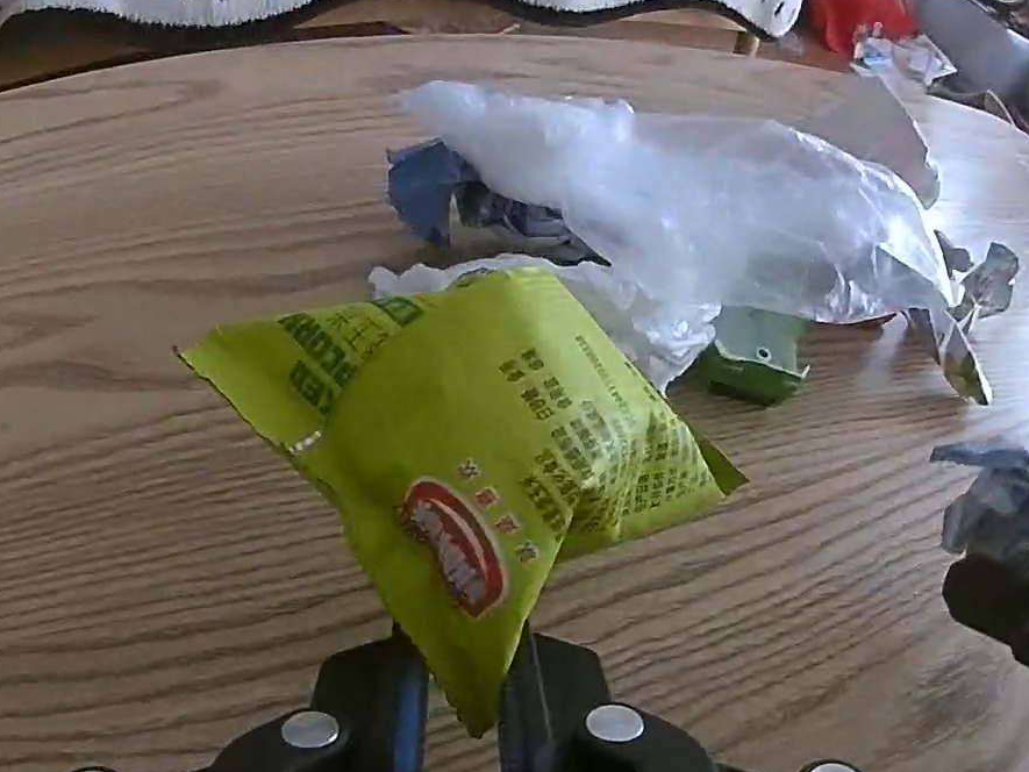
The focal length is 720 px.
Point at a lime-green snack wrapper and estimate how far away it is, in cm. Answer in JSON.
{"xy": [483, 438], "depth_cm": 10.0}
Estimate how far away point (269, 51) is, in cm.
32.6
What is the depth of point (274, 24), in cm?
69.7
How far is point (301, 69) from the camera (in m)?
0.32
